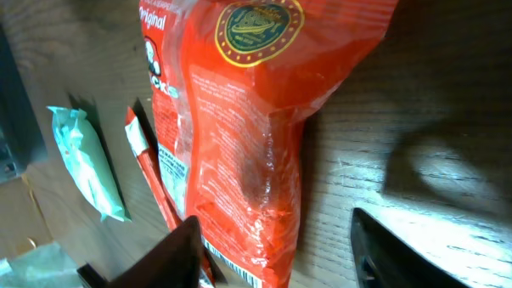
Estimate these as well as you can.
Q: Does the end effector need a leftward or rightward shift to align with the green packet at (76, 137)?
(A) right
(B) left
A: B
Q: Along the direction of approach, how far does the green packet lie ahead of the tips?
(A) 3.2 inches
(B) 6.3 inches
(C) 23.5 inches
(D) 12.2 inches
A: B
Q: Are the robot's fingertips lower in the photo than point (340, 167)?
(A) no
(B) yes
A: B
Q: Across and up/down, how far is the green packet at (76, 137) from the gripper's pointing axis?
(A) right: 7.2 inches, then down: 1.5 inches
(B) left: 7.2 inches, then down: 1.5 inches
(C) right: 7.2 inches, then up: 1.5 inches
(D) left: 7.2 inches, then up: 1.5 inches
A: B
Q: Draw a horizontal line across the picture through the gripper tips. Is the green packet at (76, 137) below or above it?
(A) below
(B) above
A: B
